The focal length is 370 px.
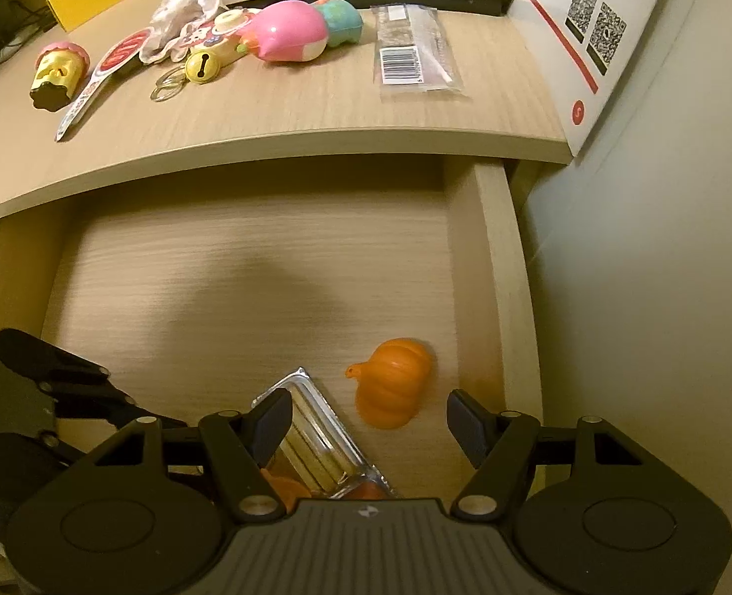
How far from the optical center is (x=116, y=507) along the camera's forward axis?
0.045 metres

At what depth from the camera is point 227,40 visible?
191 millimetres

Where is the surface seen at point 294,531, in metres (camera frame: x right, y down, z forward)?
(-0.011, 0.036, 0.048)

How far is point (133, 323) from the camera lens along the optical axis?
0.861ft

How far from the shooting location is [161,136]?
0.195 meters

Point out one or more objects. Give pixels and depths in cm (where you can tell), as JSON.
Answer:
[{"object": "bell keychain", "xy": [202, 67], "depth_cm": 19.8}, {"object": "white box", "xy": [588, 32]}, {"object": "open wooden drawer", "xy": [498, 271]}, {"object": "barcode packet", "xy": [414, 52]}, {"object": "wafer pack", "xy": [314, 435]}, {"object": "pumpkin", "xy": [394, 383]}]

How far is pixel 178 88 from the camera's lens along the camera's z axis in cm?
21.0

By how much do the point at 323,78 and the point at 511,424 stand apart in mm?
215

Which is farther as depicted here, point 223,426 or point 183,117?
point 183,117

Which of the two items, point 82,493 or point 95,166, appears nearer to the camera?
point 82,493

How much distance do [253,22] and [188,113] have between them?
0.074m

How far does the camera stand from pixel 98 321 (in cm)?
26.4

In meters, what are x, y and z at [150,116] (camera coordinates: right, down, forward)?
(-0.150, -0.127, 0.203)

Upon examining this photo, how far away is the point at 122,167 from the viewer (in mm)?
193

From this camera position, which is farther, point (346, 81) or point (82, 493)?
point (346, 81)

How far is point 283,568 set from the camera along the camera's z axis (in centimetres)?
4.0

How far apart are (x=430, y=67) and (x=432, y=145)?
0.057 meters

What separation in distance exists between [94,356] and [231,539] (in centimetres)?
30.0
